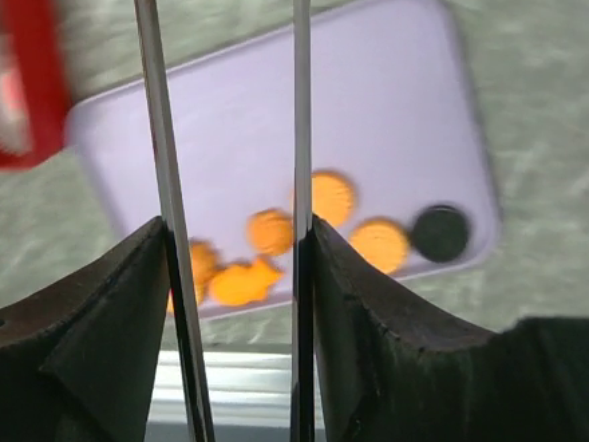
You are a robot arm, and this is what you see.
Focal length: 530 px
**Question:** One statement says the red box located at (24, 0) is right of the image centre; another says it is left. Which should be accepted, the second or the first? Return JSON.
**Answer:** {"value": "the second"}

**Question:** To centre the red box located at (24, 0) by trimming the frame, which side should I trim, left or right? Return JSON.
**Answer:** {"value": "right"}

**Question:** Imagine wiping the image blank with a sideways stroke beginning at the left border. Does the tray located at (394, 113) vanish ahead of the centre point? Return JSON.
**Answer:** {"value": "no"}

